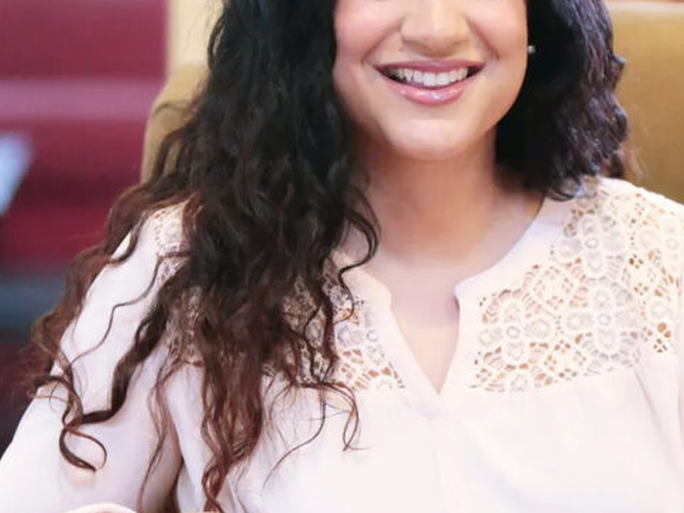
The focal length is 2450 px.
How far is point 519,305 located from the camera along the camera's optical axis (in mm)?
2205

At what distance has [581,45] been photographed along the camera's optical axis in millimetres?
2249

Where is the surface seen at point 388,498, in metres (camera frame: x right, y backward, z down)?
(0.04, -2.06, 0.20)

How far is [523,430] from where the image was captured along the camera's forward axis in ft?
6.91

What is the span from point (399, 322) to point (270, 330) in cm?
12

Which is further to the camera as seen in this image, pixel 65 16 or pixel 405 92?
pixel 65 16

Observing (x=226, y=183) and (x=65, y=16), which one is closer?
(x=226, y=183)

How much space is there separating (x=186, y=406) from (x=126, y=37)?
5.11 metres

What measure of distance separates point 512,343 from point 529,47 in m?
0.29

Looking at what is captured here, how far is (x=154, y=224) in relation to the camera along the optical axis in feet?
7.42

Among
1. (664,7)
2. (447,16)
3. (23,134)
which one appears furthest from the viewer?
(23,134)

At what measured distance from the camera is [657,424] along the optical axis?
2147 mm

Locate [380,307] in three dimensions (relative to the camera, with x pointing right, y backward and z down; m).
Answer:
(0.03, -2.18, 0.05)

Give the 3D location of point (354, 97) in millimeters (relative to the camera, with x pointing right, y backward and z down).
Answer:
(11, -2147, -139)

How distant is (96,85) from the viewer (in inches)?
277

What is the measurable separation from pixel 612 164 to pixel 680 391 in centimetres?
33

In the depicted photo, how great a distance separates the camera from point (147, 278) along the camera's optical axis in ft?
7.22

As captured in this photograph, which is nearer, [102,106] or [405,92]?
[405,92]

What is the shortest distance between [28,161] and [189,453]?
14.5 ft

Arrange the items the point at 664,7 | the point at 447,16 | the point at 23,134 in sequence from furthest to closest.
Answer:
1. the point at 23,134
2. the point at 664,7
3. the point at 447,16

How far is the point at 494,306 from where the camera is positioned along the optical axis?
220 cm

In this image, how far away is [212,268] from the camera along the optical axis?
2176mm

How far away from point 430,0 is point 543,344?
0.33 m
